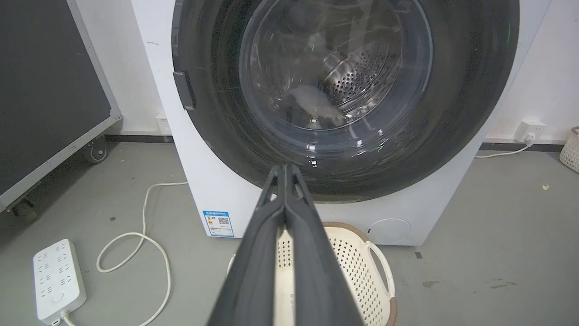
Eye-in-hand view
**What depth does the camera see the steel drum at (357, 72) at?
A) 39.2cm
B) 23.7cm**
A

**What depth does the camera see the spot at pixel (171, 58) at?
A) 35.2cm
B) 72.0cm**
A

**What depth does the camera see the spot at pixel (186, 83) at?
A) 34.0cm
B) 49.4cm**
A

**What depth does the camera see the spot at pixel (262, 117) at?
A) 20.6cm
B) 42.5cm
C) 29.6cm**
B

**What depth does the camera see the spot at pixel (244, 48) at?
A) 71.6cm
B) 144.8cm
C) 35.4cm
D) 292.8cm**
C

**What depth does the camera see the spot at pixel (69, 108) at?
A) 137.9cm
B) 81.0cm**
B

